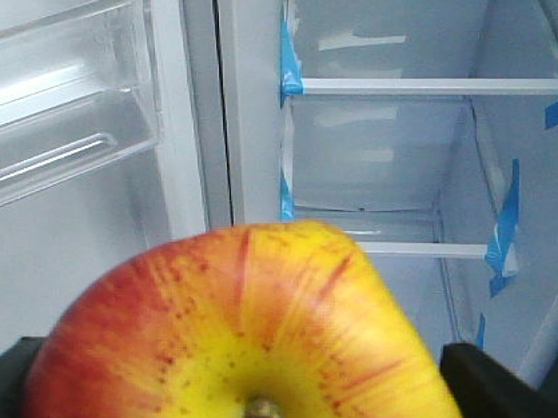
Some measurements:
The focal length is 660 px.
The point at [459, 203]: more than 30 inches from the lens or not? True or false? true
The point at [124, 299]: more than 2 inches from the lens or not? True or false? true
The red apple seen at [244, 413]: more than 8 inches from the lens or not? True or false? false
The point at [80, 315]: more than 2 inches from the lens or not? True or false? true
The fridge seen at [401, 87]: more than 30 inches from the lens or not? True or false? false
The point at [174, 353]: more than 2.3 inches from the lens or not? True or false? true
